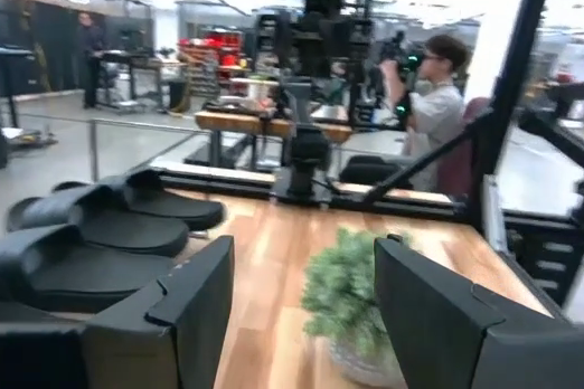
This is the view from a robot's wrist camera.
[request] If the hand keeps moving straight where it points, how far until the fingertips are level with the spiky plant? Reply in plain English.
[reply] Roughly 18.2 centimeters.
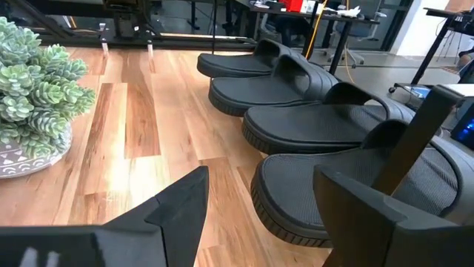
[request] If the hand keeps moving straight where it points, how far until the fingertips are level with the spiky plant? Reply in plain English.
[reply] Roughly 10.8 centimeters.
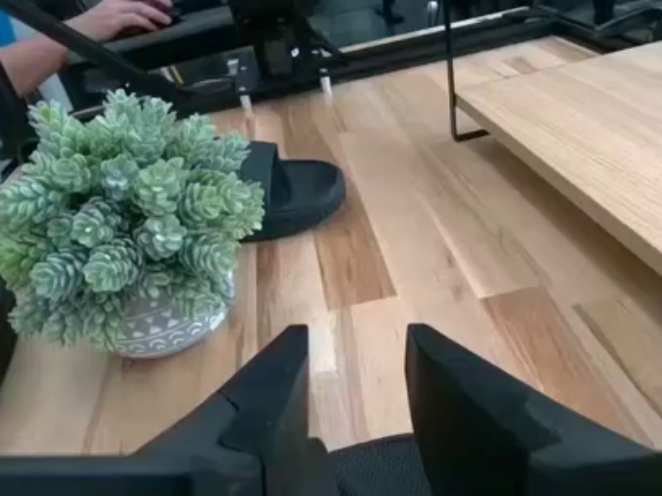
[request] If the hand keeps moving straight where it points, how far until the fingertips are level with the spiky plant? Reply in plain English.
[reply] Roughly 13.1 centimeters.
